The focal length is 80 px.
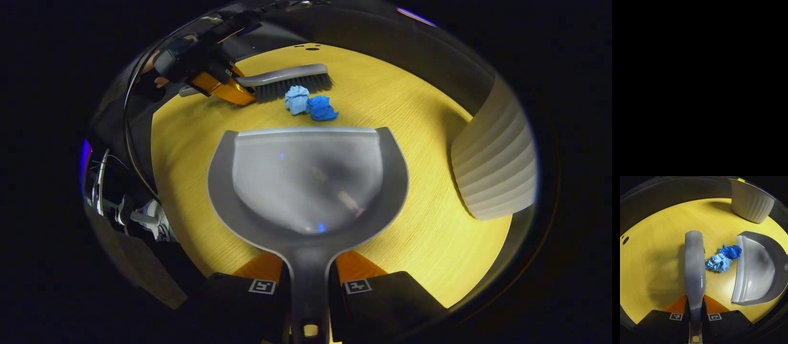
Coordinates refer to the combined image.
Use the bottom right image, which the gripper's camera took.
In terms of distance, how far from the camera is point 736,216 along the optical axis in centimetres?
23.8

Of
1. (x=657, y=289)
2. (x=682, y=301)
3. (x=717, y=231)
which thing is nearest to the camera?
(x=682, y=301)

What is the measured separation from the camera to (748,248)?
7.45 inches

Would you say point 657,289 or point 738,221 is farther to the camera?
point 738,221

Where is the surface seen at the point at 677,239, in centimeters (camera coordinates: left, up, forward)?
(7.3, 6.6, 19.5)

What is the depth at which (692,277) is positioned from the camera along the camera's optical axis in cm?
11.2

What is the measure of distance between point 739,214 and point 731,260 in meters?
0.23

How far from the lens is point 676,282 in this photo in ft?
0.52

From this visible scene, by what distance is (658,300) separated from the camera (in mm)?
139

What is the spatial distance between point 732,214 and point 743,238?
14.8 centimetres

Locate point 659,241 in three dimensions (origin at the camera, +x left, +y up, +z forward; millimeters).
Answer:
(136, 68, 195)

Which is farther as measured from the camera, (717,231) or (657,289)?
(717,231)

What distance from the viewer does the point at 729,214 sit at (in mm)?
241

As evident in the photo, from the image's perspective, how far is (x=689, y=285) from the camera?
108mm

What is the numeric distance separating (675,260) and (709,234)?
12.3cm

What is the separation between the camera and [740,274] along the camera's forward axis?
166 millimetres

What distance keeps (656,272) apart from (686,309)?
0.14 meters
